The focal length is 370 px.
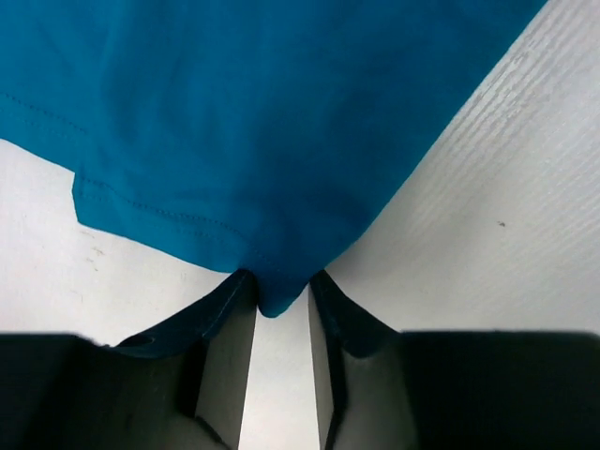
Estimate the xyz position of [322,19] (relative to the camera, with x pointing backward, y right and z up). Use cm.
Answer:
(-9.4, 0.7, 5.5)

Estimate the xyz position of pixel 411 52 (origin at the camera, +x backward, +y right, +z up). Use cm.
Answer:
(-9.5, 3.0, 4.7)

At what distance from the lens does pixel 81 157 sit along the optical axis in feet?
0.448

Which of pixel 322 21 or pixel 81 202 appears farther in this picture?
pixel 81 202

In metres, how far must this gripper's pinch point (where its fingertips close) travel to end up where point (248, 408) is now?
0.116

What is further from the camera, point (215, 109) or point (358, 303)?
point (358, 303)

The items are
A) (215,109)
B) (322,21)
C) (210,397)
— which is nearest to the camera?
(210,397)

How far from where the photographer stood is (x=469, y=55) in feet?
0.307

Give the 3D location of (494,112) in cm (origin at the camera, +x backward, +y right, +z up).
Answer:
(-10.2, 5.6, 3.3)

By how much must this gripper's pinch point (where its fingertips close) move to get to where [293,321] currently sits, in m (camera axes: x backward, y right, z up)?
(-0.018, 0.005, -0.024)

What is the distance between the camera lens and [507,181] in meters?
0.112

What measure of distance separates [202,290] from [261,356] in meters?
0.049

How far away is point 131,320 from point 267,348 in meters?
0.075

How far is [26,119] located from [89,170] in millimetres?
28

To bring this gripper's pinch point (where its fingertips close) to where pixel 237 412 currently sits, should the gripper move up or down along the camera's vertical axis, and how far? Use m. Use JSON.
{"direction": "down", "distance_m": 0.036}

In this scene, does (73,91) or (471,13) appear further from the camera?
(73,91)

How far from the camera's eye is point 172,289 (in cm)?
17.4

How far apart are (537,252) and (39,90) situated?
18.0 centimetres

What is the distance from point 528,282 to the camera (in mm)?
131

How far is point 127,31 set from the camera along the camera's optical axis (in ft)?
0.343

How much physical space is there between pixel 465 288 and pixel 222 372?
0.098 m

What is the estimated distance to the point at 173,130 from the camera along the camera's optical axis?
12.1 centimetres

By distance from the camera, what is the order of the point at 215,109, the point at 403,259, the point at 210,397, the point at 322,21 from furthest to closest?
the point at 403,259 → the point at 215,109 → the point at 322,21 → the point at 210,397

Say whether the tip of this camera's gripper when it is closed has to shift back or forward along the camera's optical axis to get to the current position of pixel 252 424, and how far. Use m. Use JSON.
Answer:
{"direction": "forward", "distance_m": 0.081}

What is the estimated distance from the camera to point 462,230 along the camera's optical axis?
0.409 ft

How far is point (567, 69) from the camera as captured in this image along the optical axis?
0.305ft
